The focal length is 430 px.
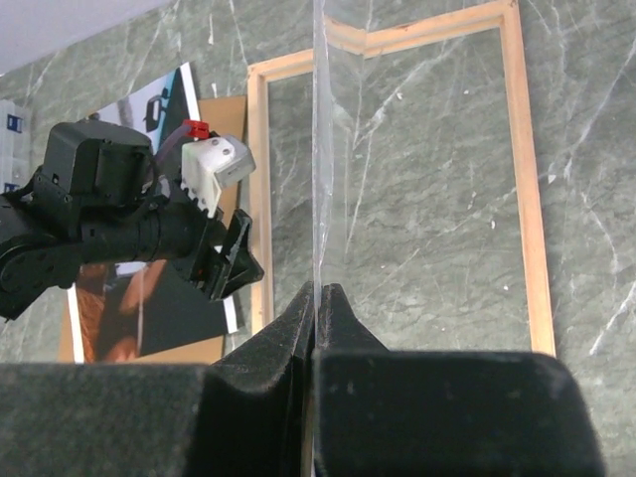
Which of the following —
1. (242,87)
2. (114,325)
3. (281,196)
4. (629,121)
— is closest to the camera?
(629,121)

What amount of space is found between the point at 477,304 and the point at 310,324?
391mm

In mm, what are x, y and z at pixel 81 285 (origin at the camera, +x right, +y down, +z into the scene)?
(-366, 73, 687)

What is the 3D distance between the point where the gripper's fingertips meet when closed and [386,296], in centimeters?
35.5

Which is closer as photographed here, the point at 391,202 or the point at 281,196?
the point at 391,202

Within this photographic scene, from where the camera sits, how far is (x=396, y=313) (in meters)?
0.48

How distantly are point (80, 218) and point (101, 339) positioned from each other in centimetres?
38.2

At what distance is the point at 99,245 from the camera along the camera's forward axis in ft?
1.18

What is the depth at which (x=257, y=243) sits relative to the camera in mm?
567

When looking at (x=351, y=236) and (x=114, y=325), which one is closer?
(x=351, y=236)

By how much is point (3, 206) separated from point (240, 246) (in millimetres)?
194

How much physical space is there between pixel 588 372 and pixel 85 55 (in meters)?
0.86

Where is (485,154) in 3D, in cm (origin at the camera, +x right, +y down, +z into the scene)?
(18.4, -9.2, 46.2)

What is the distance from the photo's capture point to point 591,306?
0.41 meters

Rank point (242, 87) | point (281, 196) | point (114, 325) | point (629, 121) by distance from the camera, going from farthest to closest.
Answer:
point (114, 325) > point (242, 87) > point (281, 196) > point (629, 121)

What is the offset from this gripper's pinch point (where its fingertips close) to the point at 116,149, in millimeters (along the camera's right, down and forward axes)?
(-154, -85, 183)

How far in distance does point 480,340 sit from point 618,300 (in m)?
0.14

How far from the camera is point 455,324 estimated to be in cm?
45.8

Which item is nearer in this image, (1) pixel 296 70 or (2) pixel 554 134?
(2) pixel 554 134

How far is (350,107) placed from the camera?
1.753 feet

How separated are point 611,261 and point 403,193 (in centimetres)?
22.1

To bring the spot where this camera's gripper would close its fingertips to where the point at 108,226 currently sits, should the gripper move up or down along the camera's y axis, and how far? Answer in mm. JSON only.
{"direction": "up", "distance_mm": 28}

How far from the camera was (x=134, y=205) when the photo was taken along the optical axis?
380 mm

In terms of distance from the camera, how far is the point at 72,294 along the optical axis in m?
0.69

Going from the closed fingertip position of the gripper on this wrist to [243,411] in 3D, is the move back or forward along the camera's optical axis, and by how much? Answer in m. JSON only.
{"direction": "back", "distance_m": 0.105}

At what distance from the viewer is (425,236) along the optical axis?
48.0 cm

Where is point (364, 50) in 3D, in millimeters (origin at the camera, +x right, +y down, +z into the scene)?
(58, -235, 533)
